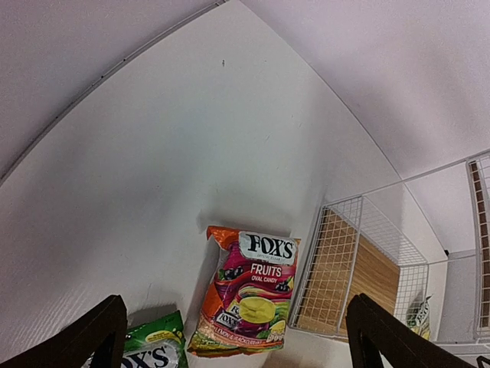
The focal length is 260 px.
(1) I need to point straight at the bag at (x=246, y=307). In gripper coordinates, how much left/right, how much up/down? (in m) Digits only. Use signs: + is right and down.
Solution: (0.009, 0.143)
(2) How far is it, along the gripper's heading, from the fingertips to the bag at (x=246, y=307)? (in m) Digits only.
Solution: 0.112
